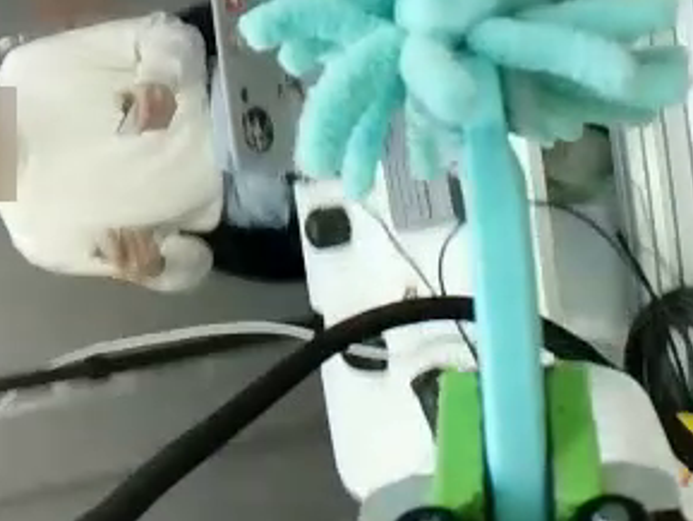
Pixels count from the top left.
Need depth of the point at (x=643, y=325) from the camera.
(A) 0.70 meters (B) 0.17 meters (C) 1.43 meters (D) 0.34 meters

(A) 0.70 meters

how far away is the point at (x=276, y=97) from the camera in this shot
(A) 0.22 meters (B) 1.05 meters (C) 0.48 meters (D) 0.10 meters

(B) 1.05 meters

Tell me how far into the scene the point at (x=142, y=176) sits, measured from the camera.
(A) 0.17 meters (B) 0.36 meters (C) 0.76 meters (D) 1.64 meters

(D) 1.64 meters

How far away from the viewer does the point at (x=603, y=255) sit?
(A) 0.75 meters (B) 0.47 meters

(A) 0.75 meters

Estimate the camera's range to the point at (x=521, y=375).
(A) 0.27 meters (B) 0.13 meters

(B) 0.13 meters

